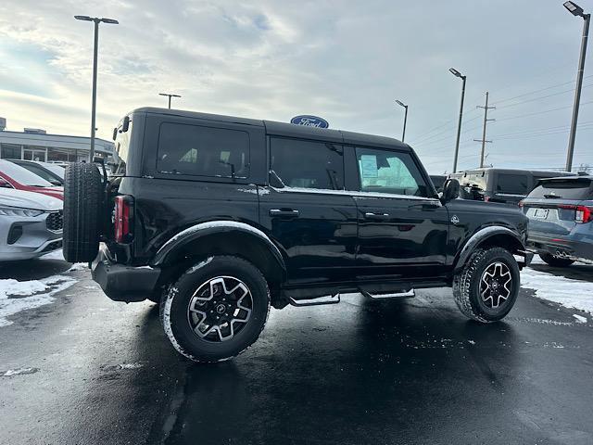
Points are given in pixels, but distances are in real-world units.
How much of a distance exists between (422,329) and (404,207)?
1.35 metres

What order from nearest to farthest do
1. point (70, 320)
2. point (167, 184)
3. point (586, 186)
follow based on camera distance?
point (167, 184), point (70, 320), point (586, 186)

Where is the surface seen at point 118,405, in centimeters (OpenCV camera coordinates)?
(-115, 118, 272)

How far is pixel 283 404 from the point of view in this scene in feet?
9.30

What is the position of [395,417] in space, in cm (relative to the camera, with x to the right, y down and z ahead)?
(64, 126, 271)

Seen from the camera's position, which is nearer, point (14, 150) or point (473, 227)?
point (473, 227)

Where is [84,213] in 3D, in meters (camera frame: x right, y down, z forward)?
(-1.73, -0.07, 3.43)

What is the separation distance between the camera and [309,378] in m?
3.22

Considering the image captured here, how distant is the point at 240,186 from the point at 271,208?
0.32 m

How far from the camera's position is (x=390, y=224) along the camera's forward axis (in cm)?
409

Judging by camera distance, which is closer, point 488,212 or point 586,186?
point 488,212

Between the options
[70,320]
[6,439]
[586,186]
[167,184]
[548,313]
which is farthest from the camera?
[586,186]

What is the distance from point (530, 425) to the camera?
8.77ft

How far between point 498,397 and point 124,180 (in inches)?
126

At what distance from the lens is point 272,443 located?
2406 millimetres

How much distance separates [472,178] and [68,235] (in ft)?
42.5

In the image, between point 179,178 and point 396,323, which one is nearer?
point 179,178

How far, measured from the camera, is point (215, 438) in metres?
2.42

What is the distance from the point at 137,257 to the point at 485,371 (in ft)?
9.64

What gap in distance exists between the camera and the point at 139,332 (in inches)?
159

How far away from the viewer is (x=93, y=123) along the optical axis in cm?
1844

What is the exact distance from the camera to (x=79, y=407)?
2.68m

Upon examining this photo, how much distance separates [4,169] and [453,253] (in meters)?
7.47
